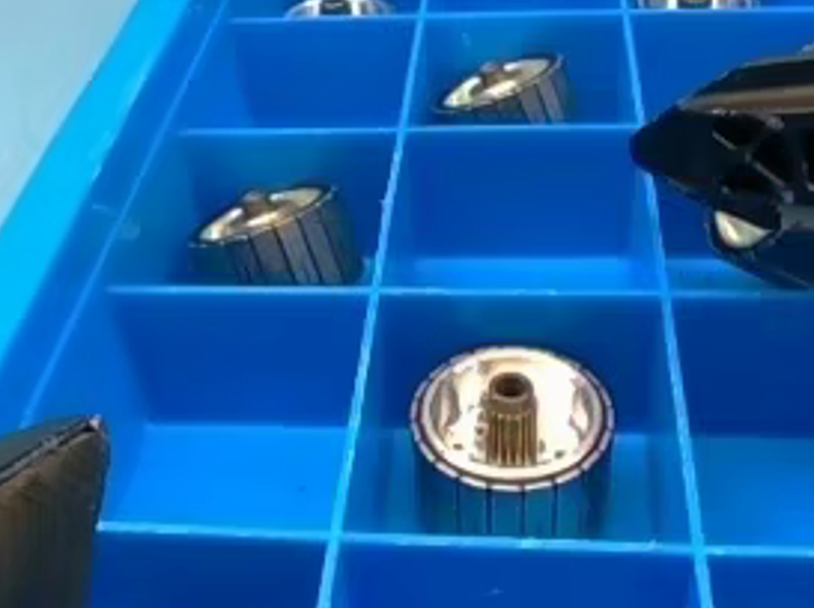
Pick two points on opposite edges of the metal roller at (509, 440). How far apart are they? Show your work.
True span ≈ 3.3 cm
Edge pixels: (411, 435), (611, 447)
Span in the image = sqrt((611 - 411)^2 + (447 - 435)^2) = 200 px
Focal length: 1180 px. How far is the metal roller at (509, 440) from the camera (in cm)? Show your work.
Depth = focal length * true span / span in the image = 1180 * 3.3 / 200 = 19.5 cm
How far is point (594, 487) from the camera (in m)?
0.194
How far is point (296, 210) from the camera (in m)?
0.239
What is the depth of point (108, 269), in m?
0.215
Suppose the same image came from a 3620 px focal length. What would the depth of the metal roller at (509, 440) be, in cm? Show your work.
Depth = focal length * true span / span in the image = 3620 * 3.3 / 200 = 59.7 cm
